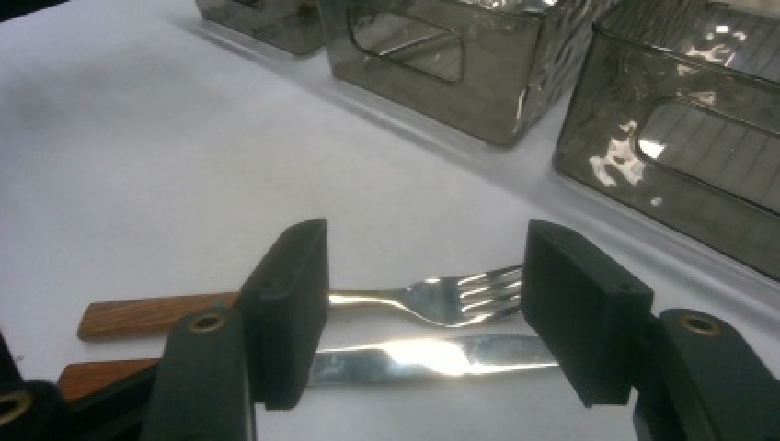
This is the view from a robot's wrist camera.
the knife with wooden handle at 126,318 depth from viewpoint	168 mm
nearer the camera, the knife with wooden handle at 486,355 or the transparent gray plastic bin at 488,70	The knife with wooden handle
